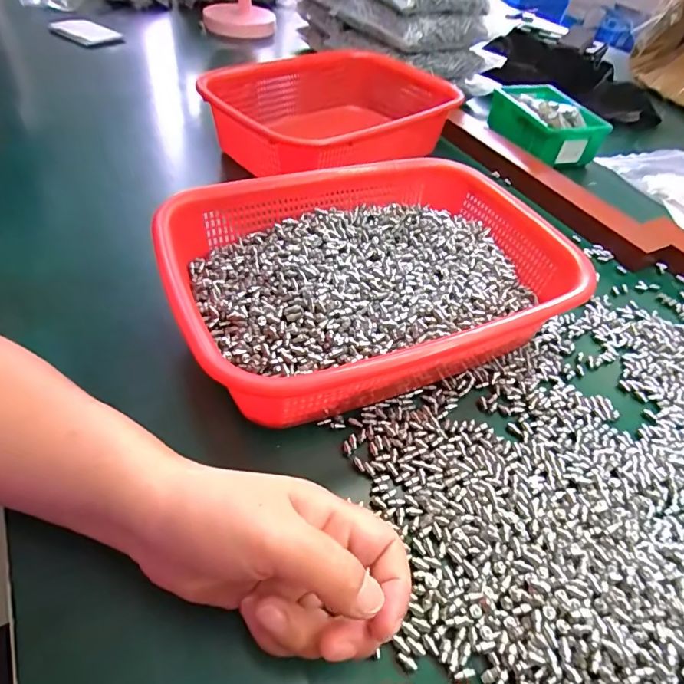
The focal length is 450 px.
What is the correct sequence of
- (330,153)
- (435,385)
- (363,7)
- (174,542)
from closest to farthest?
(174,542), (435,385), (330,153), (363,7)

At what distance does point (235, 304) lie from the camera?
31.3cm

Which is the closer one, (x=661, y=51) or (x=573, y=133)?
(x=573, y=133)

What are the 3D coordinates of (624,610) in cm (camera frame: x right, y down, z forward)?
(14.2, 13.5, 22.4)

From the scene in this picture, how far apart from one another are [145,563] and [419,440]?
17.1 centimetres

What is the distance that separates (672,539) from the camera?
261 mm

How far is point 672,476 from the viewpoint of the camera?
11.36 inches

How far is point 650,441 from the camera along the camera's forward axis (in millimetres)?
309

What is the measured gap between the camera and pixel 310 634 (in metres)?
0.180

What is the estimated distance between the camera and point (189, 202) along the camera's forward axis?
13.06 inches

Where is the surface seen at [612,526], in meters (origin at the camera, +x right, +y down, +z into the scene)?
(0.156, 0.107, 0.258)

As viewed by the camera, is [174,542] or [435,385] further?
[435,385]

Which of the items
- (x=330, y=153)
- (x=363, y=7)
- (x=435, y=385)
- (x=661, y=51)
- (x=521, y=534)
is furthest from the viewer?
(x=661, y=51)

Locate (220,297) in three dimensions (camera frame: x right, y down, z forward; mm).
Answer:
(-86, -31, 317)

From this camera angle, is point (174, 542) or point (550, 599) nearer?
point (174, 542)

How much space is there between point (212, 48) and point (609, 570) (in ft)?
3.328

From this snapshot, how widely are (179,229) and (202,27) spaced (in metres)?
0.744

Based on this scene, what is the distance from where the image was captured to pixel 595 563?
240mm

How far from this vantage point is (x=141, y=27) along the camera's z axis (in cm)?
91.0

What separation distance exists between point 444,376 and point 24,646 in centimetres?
27.3

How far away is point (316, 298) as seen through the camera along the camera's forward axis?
31.1 centimetres

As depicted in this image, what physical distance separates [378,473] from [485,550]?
72 mm

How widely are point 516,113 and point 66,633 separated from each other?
0.708 m
